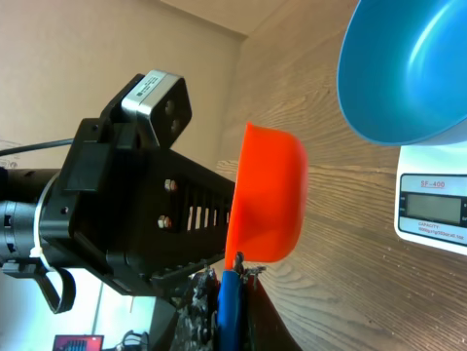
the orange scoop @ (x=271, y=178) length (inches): 2.1
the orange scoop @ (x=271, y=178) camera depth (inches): 4.8
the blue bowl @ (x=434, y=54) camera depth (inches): 10.8
